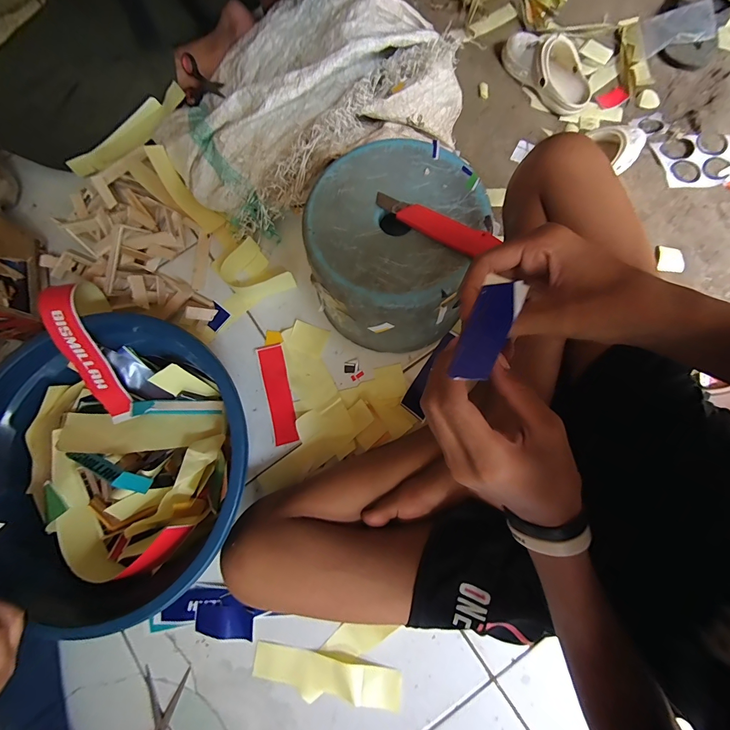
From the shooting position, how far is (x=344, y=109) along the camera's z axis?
0.509 m

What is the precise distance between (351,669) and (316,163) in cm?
70.4

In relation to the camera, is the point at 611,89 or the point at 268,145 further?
the point at 611,89

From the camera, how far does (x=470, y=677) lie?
45.7 cm

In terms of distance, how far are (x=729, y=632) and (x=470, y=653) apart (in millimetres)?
344

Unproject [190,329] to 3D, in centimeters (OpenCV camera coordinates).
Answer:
(-28.4, -5.8, 56.3)

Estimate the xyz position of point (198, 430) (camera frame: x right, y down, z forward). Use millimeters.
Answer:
(-240, 94, 498)

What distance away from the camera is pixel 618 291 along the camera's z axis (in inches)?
8.59

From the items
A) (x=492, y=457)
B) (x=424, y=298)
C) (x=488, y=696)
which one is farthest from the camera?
(x=488, y=696)

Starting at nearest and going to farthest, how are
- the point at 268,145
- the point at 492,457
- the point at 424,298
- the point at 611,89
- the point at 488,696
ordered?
the point at 492,457 < the point at 424,298 < the point at 488,696 < the point at 268,145 < the point at 611,89

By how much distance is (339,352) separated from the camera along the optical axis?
54.9cm

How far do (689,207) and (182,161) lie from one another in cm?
93.9

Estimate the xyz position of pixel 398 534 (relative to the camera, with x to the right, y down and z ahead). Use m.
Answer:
(0.041, 0.206, 0.421)

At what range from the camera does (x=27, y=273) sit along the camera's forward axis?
54.3 centimetres

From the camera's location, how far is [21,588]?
0.386 meters

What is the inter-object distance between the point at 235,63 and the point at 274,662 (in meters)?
0.927

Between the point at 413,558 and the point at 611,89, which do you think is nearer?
the point at 413,558

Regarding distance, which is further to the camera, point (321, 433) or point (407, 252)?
point (321, 433)

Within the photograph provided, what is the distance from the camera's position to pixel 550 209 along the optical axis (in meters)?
0.442

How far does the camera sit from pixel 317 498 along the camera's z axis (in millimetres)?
441

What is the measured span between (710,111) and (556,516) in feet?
3.220

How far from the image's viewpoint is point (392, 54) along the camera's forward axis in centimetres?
55.8

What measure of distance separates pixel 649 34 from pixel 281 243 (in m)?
0.990
